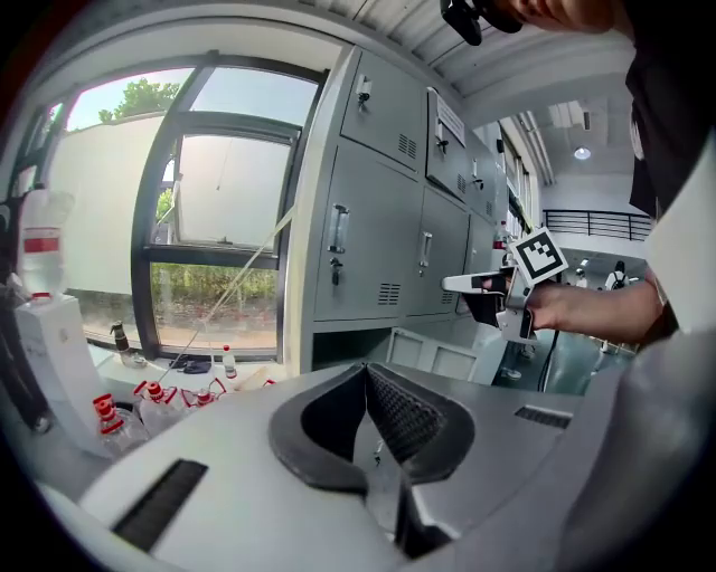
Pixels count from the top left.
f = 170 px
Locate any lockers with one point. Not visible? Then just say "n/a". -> (380,222)
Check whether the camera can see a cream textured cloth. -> No
